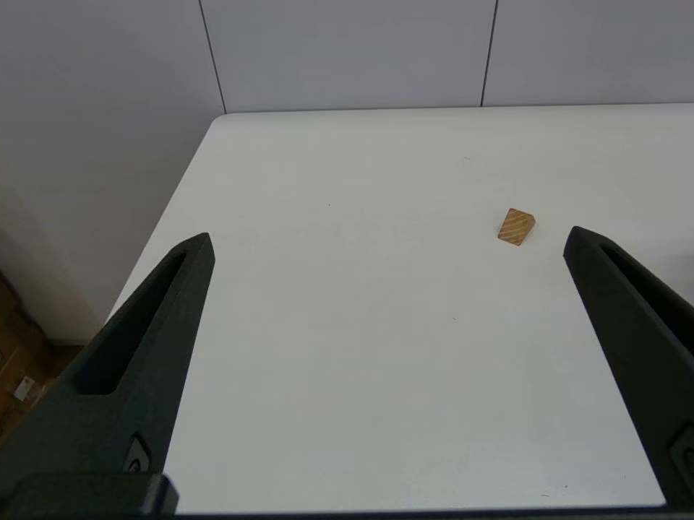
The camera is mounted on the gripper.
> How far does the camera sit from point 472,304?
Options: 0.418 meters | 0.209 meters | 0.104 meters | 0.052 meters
0.418 meters
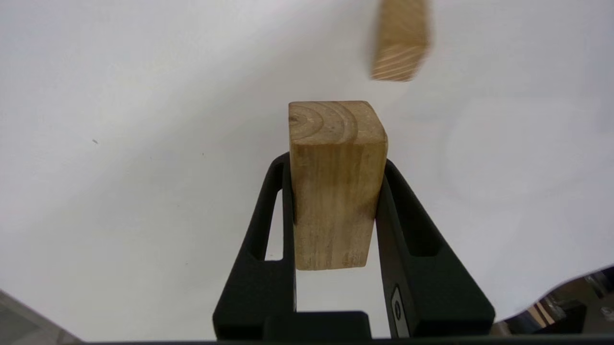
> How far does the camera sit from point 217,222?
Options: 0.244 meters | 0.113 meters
0.244 meters
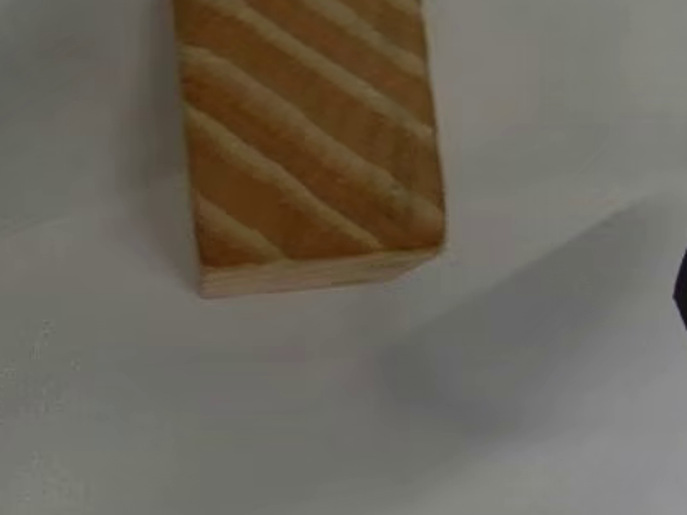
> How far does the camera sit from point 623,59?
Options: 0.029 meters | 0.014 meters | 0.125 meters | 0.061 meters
0.125 meters
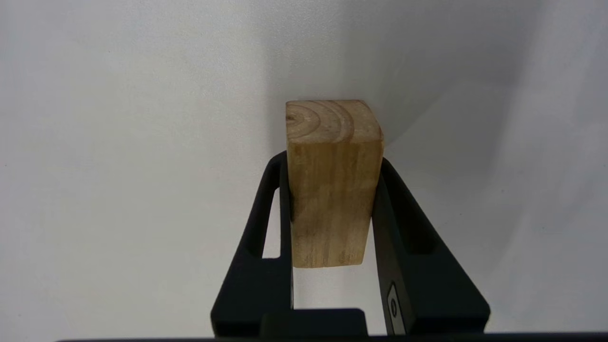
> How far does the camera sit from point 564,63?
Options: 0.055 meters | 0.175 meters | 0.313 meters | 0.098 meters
0.098 meters
